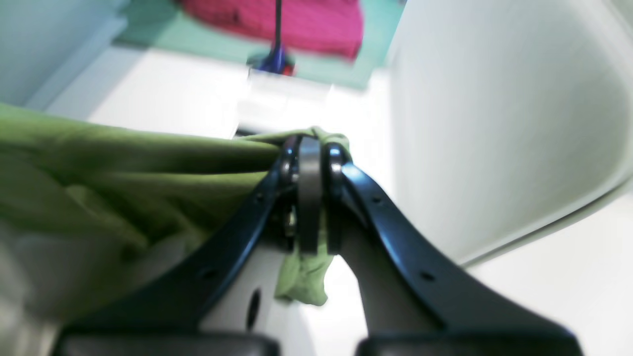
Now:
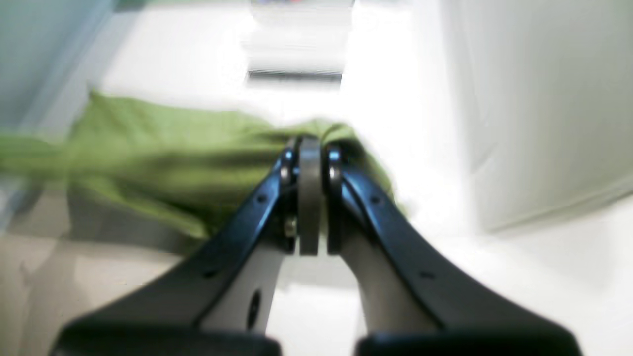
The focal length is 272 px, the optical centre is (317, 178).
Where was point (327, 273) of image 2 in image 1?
[288, 316]
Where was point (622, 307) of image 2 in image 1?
hidden
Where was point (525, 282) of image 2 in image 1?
hidden
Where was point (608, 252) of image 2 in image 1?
hidden
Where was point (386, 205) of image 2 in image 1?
on the gripper
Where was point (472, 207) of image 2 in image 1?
hidden
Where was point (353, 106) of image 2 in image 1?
hidden
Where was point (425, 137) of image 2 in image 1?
hidden
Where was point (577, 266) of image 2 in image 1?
hidden
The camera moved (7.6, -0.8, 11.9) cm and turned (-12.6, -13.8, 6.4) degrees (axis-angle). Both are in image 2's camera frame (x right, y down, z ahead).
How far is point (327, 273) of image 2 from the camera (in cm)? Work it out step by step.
Match in image 1: (288, 316)
Lens distortion: small
Without the rotation = (288, 316) rotated by (12.6, 13.8, -6.4) degrees = (365, 247)
Shift in x = 365 - 327 = 38 px
Pixels from centre = 365 - 317 = 48 px
Depth = (focal length · move right - pixels from centre · move ahead) / shift = (272 · 7.6 - 48 · 11.9) / 38 = (2067.2 - 571.2) / 38 = 1496 / 38 = 39.4 cm
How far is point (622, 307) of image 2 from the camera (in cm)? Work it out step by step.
Match in image 1: hidden, so can't triangulate
Depth by eye ≈ 32.9 cm
